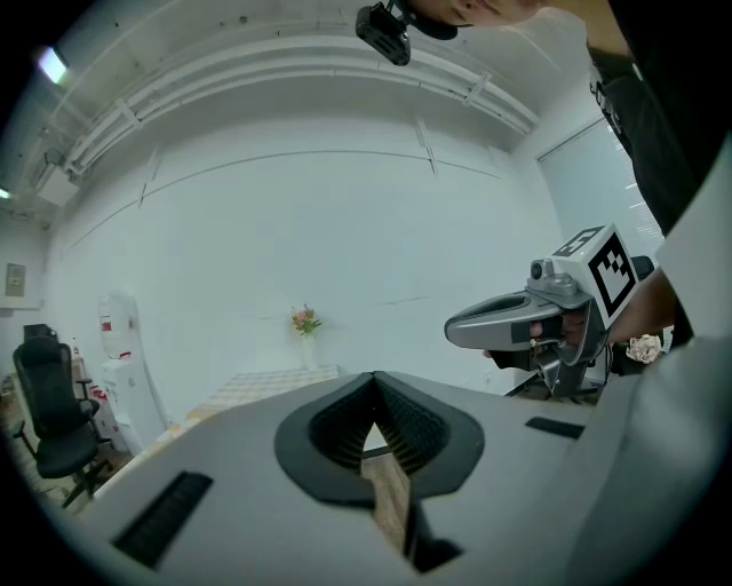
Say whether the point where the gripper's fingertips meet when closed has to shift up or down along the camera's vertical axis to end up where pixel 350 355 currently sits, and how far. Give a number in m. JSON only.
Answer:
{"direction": "down", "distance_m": 0.324}

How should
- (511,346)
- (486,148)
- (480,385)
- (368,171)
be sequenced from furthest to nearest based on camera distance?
(486,148) > (480,385) > (368,171) > (511,346)

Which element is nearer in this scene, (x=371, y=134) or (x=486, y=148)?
(x=371, y=134)

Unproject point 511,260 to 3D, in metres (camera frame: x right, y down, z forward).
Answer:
(1.307, -0.280, 1.287)

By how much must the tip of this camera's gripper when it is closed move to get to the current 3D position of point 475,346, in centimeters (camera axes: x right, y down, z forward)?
(8.9, -0.4, 2.7)

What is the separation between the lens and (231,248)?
2.889 ft

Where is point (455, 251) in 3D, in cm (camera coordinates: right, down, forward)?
(64.0, -29.0, 115.7)

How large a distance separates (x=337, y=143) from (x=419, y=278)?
1142 mm

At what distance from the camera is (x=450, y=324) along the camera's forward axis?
0.501 ft

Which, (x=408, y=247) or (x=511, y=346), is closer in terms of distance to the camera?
(x=511, y=346)

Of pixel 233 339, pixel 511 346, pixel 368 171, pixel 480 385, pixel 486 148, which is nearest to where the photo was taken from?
pixel 511 346

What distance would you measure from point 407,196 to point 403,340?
3.209 ft

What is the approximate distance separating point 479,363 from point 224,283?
187.2cm

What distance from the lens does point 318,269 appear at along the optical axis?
3.185 ft

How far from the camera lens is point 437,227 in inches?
44.75

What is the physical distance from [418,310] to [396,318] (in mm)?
155

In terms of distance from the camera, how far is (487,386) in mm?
1183

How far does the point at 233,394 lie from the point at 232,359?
0.322 m

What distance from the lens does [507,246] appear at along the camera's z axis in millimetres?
1284

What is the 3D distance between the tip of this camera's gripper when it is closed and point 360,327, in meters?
0.905

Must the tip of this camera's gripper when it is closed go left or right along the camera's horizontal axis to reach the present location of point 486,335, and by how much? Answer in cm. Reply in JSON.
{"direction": "right", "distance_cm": 9.4}

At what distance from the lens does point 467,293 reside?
1157 mm

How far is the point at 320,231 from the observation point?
0.983 meters

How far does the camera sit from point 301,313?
2.666ft

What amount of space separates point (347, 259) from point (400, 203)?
1.792ft

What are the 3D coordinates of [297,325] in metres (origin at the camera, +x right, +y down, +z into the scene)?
(-0.356, 0.177, 0.843)

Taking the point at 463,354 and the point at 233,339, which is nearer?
the point at 233,339
